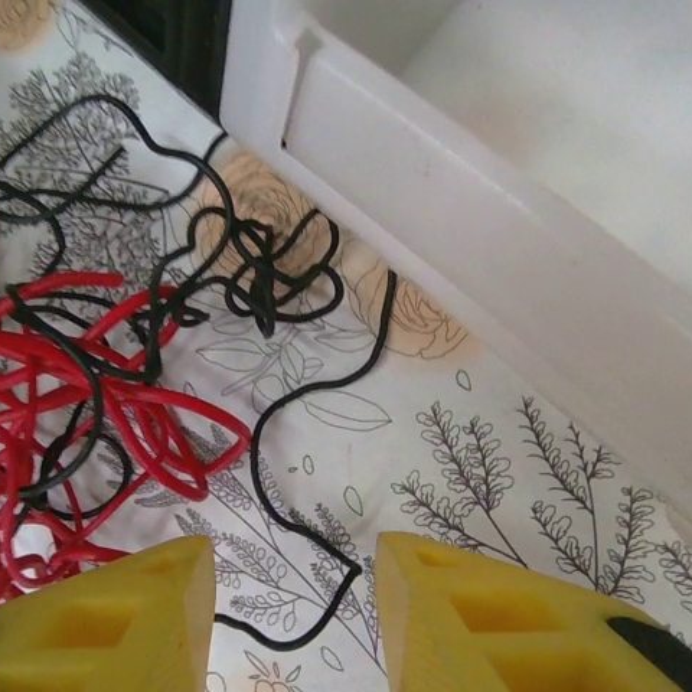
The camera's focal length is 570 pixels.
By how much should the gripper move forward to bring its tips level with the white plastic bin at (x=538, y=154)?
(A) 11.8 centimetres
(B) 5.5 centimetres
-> (B)
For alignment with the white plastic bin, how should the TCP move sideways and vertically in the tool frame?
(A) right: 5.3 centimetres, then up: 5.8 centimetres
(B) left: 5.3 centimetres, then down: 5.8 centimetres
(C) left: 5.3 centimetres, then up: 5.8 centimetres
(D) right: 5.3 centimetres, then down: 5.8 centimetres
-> (A)
